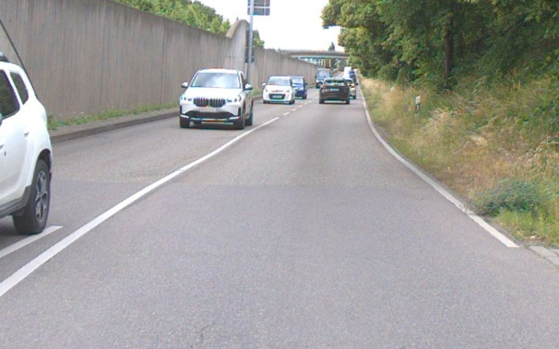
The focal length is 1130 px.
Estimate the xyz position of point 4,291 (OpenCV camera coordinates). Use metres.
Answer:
(-1.91, 0.77, 8.01)

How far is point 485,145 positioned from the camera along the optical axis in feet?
65.1

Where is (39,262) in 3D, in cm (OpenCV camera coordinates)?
(-191, 66, 917)

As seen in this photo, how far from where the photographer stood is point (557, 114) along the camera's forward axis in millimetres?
18849

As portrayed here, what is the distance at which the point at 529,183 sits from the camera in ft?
42.5

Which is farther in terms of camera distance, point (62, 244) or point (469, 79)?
point (469, 79)

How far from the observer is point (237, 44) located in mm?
68268

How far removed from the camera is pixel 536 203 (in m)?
12.8

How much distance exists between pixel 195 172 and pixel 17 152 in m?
8.02

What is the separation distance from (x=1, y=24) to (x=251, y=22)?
167 ft

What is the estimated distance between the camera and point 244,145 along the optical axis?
24919 millimetres

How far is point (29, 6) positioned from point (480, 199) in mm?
14869

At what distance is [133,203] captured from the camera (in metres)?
13.6

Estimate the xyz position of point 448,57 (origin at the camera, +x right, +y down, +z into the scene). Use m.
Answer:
(5.69, -3.77, 37.88)

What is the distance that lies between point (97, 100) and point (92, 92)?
23.3 inches

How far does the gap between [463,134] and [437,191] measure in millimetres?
8110

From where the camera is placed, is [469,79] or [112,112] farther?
[469,79]

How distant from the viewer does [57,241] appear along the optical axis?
10.5 m

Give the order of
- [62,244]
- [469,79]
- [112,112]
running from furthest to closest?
[469,79] → [112,112] → [62,244]

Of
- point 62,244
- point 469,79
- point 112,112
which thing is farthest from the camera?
point 469,79

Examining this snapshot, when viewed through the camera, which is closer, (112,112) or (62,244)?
(62,244)

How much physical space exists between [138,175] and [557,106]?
23.5ft

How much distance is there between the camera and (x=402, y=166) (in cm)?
1909
